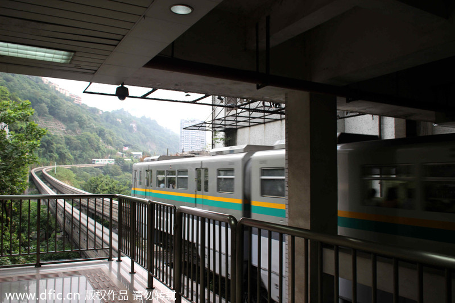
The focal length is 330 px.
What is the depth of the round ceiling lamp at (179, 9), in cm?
264.8
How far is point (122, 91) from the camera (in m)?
5.59
